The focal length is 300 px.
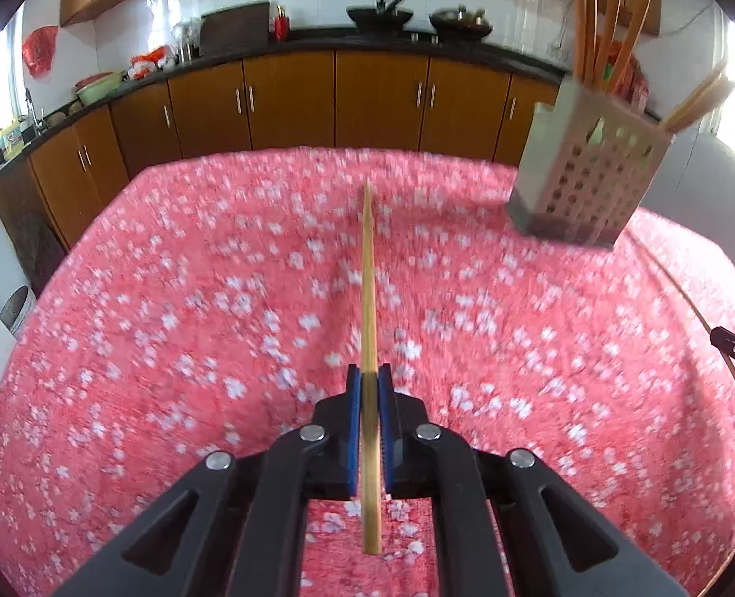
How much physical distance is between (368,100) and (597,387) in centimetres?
131.3

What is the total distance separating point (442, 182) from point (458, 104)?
1.142m

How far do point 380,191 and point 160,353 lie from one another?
224 millimetres

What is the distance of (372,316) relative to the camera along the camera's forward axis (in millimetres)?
150

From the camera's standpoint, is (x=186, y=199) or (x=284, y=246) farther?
(x=186, y=199)

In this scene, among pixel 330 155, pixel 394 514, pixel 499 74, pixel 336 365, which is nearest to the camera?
pixel 394 514

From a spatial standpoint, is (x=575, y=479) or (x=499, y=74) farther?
(x=499, y=74)

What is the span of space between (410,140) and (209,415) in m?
1.389

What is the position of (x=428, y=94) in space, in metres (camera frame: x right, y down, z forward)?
(0.262, -0.878, 1.074)

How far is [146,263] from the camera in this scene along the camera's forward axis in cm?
19.6

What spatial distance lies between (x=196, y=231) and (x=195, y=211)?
0.113 ft

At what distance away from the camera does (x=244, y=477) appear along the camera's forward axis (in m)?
0.066

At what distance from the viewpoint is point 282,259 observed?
0.666 feet

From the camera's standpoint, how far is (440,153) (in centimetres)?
129.6

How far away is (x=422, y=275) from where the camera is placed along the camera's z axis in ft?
0.655

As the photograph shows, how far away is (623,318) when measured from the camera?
0.182 meters

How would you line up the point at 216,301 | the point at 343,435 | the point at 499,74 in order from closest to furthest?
1. the point at 343,435
2. the point at 216,301
3. the point at 499,74

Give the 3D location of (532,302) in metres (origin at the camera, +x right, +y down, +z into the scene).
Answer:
(0.114, 0.002, 0.189)

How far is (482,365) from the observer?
6.14 inches

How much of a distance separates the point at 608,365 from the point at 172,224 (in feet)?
1.203

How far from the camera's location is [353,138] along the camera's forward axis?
1231mm

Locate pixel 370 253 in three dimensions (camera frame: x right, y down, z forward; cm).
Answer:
(0.2, -2.7, 18.3)

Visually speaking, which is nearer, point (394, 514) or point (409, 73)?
point (394, 514)
